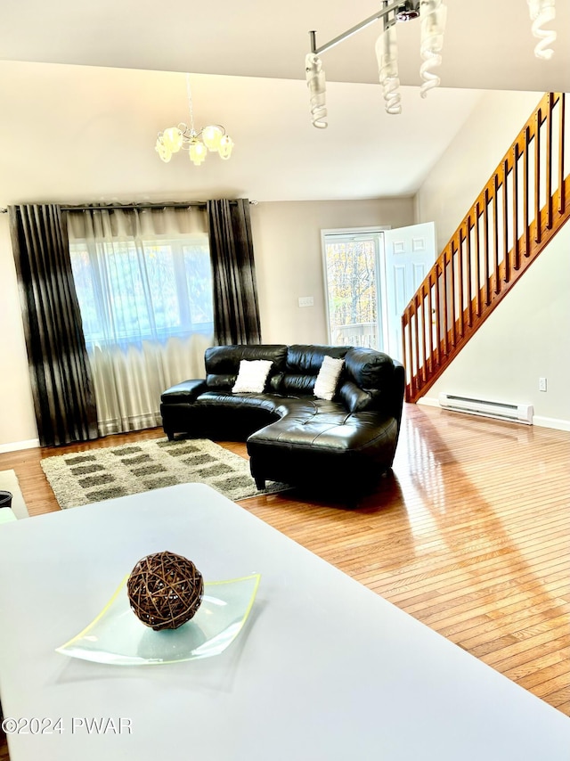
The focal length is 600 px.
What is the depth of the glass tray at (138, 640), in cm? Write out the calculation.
Edges: (55, 649), (233, 642)
Actual span ≈ 33.5 cm
Span in the image = √((233 - 55)² + (649 - 642)²) = 178 px
Distance from the camera = focal length × actual span / span in the image = 600 × 33.5 / 178 = 112.9 cm
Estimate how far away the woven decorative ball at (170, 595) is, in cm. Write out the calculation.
Edges: (165, 550), (165, 630)
Actual span ≈ 14.9 cm
Span in the image = 630 - 550 = 80 px
Distance from the camera = focal length × actual span / span in the image = 600 × 14.9 / 80 = 111.8 cm
